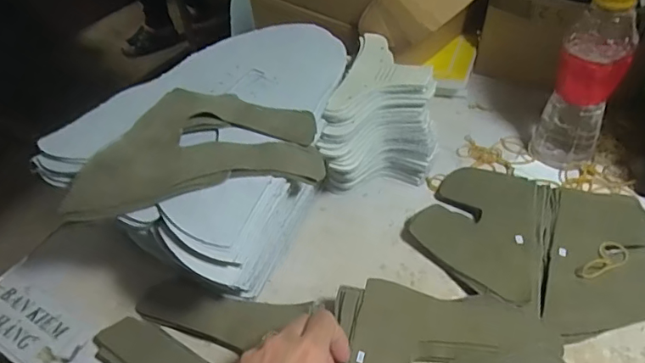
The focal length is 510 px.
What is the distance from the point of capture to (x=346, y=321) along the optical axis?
1.257 feet

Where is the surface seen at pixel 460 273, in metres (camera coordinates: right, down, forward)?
(0.114, 0.076, 0.421)

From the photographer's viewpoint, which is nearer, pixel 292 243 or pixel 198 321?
pixel 198 321

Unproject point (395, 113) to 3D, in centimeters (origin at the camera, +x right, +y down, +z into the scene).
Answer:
(6.6, -6.2, 45.8)

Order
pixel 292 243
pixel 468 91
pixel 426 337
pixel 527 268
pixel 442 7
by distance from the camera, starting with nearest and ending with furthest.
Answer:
pixel 426 337 → pixel 527 268 → pixel 292 243 → pixel 442 7 → pixel 468 91

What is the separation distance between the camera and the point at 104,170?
1.239 feet

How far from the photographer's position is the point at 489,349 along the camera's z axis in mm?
370

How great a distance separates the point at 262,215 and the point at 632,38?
0.337 m

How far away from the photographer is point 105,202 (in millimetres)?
364

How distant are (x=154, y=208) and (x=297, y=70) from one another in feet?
0.629

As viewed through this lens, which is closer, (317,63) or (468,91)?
(317,63)

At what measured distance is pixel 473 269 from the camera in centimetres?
42.1

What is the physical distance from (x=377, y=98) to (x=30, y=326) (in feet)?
1.167

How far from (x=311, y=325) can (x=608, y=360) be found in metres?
0.226

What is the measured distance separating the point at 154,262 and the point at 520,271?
0.313 m

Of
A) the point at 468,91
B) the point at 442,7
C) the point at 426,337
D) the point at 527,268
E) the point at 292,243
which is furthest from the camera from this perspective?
the point at 468,91

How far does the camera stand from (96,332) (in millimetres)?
422

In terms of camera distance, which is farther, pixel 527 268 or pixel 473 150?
pixel 473 150

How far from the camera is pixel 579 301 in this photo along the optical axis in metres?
0.398

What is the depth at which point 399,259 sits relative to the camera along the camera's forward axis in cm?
45.3

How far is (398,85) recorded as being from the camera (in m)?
0.449

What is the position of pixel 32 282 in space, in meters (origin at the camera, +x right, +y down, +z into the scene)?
(-0.264, 0.091, 0.461)

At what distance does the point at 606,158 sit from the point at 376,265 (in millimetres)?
273
